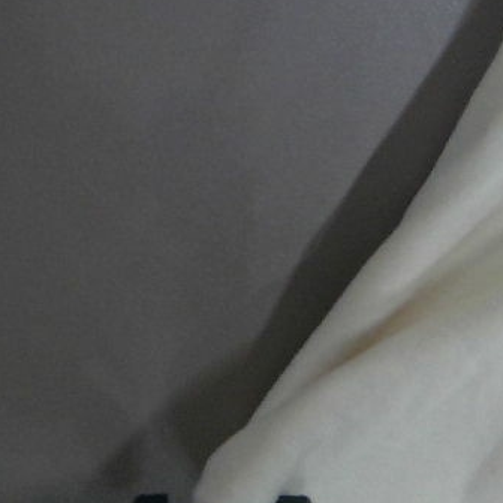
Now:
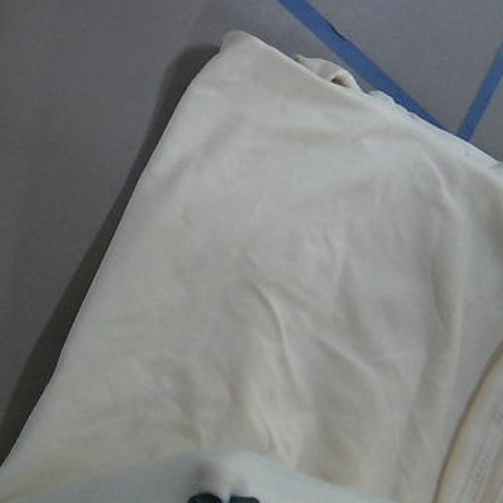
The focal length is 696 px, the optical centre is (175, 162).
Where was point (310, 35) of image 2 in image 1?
out of view
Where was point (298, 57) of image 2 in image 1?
out of view
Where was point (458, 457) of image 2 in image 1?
out of view
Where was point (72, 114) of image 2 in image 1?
out of view
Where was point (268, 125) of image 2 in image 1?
out of view
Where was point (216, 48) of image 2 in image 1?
out of view
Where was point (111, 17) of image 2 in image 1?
out of view
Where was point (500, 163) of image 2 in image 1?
out of view
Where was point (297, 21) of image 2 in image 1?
out of view
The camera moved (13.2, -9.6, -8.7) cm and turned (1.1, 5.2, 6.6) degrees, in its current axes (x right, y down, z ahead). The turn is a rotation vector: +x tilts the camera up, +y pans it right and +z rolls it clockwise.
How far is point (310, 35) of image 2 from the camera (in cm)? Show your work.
Match in image 1: out of view, so can't triangulate
Depth ≈ 33.0 cm
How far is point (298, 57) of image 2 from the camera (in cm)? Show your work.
Match in image 1: out of view, so can't triangulate
Depth ≈ 31.7 cm
